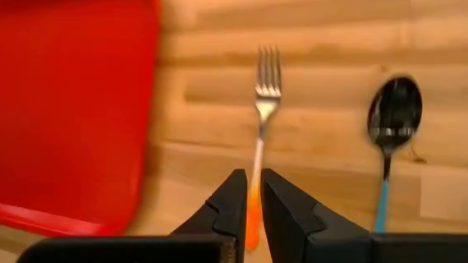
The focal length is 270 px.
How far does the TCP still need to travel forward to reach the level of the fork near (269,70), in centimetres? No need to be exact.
20 centimetres in the pointing direction.
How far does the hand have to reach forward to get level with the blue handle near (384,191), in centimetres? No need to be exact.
Around 11 centimetres to go.
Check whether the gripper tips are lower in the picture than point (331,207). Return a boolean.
False.
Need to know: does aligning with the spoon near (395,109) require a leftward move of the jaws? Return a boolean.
False
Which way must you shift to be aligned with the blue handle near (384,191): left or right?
That's right.
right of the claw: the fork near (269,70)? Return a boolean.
True
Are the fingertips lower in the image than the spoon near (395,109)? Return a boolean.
True.
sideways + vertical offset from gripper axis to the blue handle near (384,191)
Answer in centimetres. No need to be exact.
Go 13 centimetres right and 8 centimetres down.
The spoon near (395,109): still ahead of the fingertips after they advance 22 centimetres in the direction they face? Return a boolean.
False
